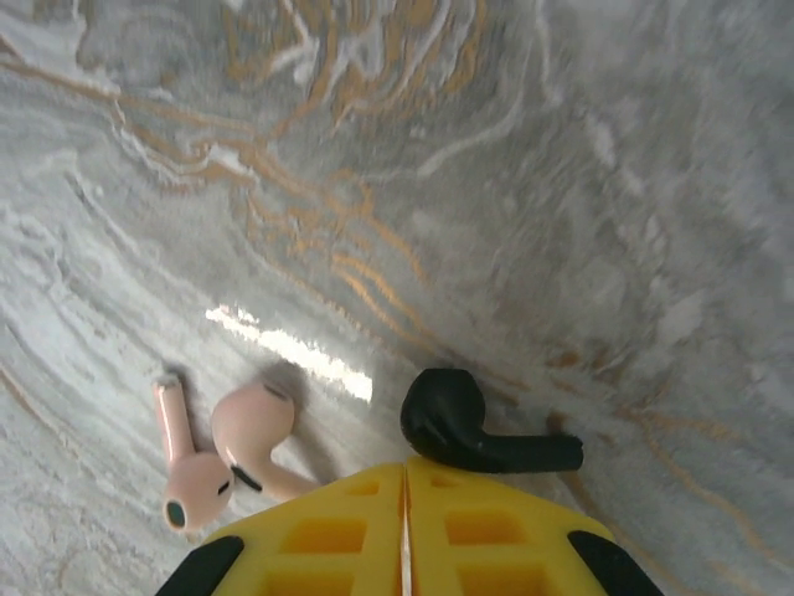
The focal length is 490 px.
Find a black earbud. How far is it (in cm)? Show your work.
Location: (442, 416)
Edges: (409, 391), (540, 471)
Span in pixels = √((540 - 409)² + (471 - 391)²) = 153 px
True span ≈ 2.7 cm
Distance = focal length × true span / span in pixels = 490 × 2.7 / 153 = 8.6 cm
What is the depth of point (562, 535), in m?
0.062
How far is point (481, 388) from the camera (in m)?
0.091
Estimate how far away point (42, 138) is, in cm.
10.2
